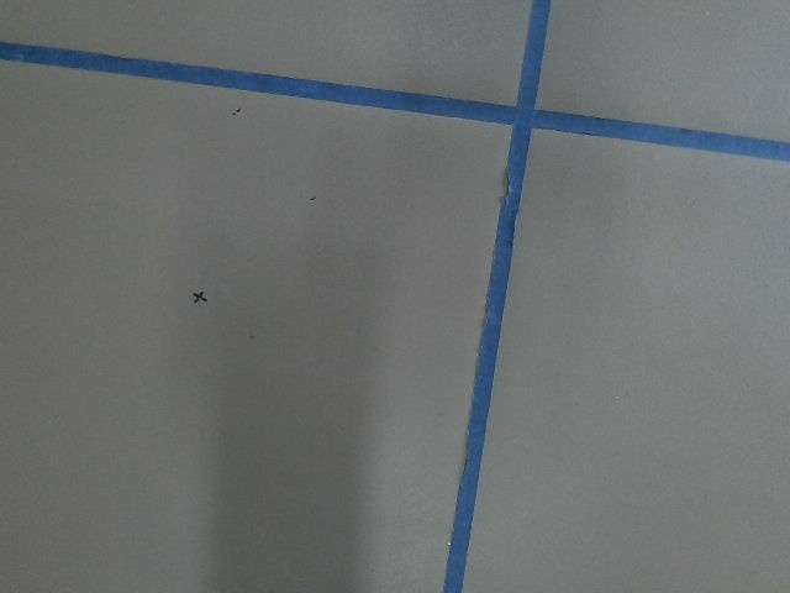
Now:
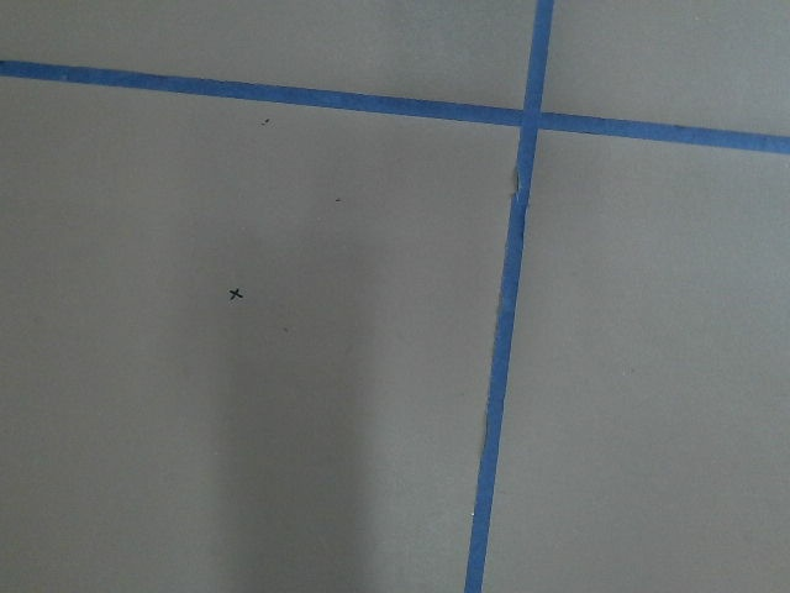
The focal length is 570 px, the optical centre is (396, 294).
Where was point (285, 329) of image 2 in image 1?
[252, 337]
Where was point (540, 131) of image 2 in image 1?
[533, 130]
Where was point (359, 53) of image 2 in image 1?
[340, 40]
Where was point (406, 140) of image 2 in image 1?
[388, 136]
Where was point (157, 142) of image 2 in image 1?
[118, 131]
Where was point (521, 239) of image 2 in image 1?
[510, 247]
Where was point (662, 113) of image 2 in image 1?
[667, 114]
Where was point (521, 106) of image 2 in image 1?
[514, 103]
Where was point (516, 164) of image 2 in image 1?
[507, 166]
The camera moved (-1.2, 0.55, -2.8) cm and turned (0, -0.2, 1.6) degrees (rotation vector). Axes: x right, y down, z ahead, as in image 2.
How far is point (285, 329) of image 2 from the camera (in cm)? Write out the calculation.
Match in image 1: (252, 337)
Lens distortion: small
Without the rotation = (252, 337) rotated by (0, 0.2, -1.6) degrees = (255, 341)
Disparity in x = 255 - 285 = -30 px
Pixels from centre = 255 - 396 = -141 px
Depth = (focal length * move right - pixels from centre * move ahead) / disparity = (570 * (-1.2) - (-141) * (-2.8)) / (-30) = (-684 - 394.8) / (-30) = -1078.8 / (-30) = 36.0 cm
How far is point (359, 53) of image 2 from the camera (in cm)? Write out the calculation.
Match in image 1: (340, 40)
Lens distortion: small
Without the rotation = (340, 40) rotated by (0, 0.2, -1.6) degrees = (335, 42)
Disparity in x = 335 - 359 = -24 px
Pixels from centre = 335 - 396 = -61 px
Depth = (focal length * move right - pixels from centre * move ahead) / disparity = (570 * (-1.2) - (-61) * (-2.8)) / (-24) = (-684 - 170.8) / (-24) = -854.8 / (-24) = 35.6 cm
